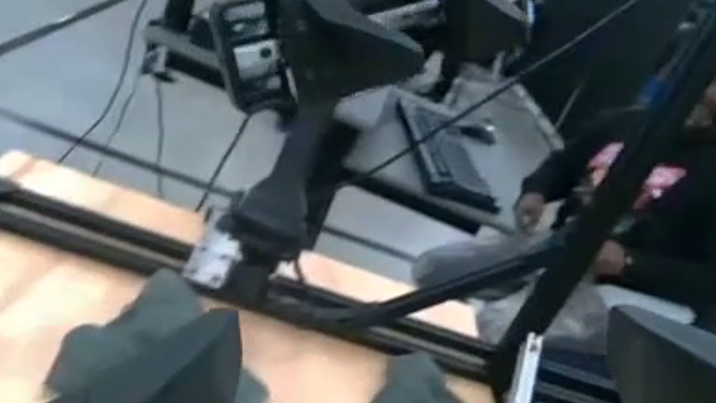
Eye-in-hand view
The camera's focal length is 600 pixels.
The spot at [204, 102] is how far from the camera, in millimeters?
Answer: 3534 mm.
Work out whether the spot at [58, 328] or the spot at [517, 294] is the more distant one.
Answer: The spot at [517, 294].
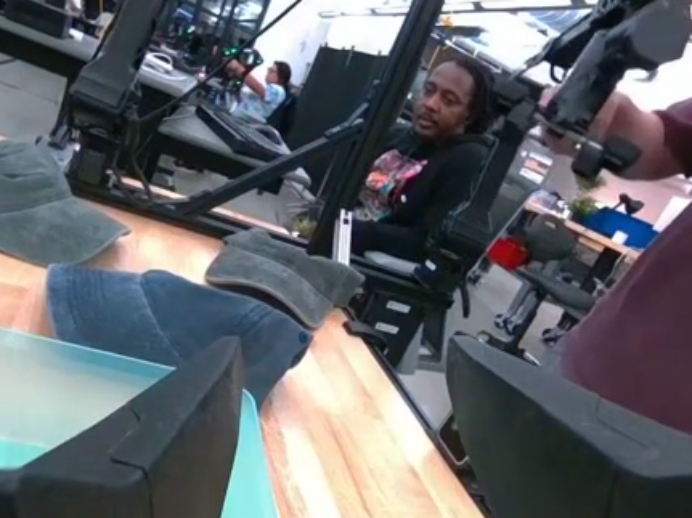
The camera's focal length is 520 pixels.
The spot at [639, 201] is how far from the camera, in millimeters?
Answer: 4357 mm.
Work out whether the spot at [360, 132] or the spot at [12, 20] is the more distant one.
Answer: The spot at [12, 20].
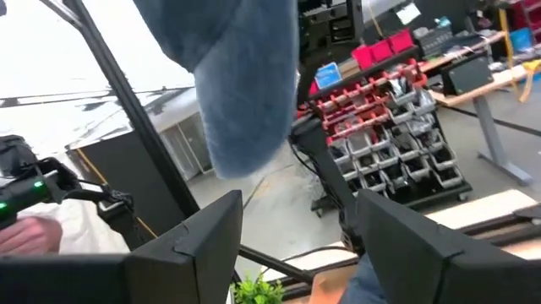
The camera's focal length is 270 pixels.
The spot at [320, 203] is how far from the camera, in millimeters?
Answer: 3001 mm.
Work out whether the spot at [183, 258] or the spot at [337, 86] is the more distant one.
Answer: The spot at [337, 86].
